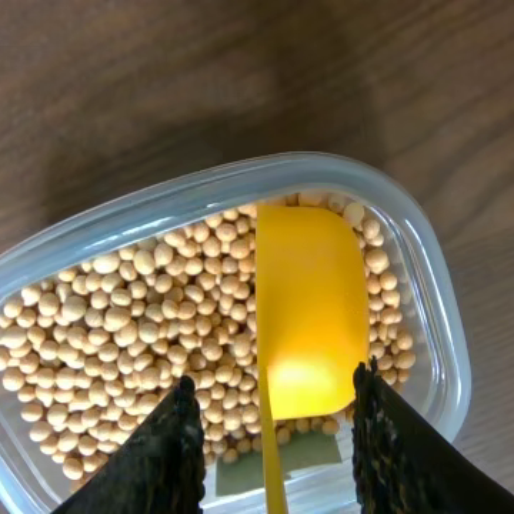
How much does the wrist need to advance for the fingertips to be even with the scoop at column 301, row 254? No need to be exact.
5 cm more.
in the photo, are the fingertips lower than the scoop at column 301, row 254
Yes.
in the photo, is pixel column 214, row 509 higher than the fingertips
No.
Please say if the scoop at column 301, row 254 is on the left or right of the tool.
It's right for the scoop at column 301, row 254.
